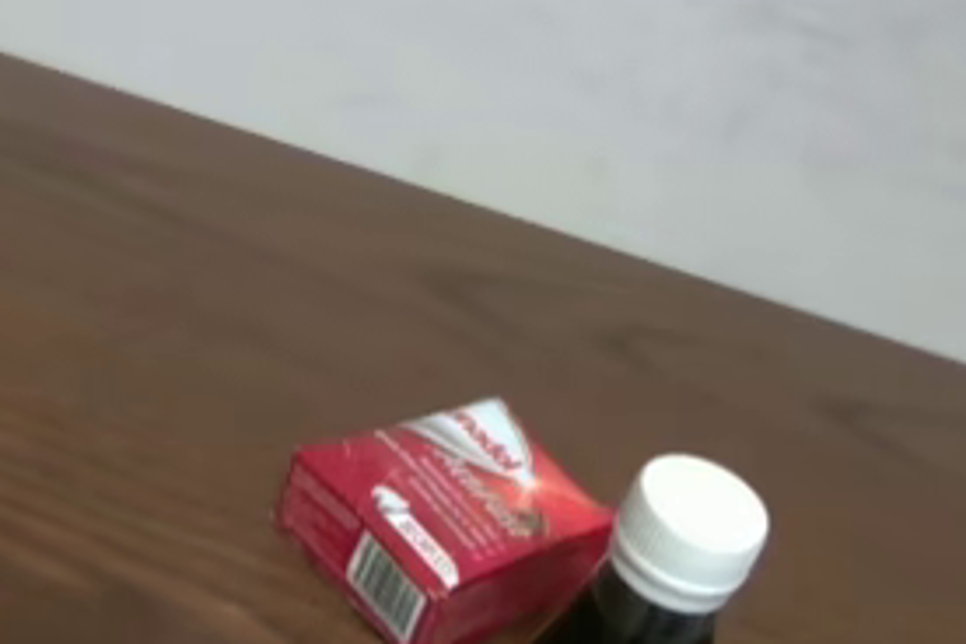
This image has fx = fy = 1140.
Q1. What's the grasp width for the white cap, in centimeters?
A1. 3.0 cm

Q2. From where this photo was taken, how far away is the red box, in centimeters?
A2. 33.6 cm

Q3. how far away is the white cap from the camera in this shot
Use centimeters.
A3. 24.3 cm

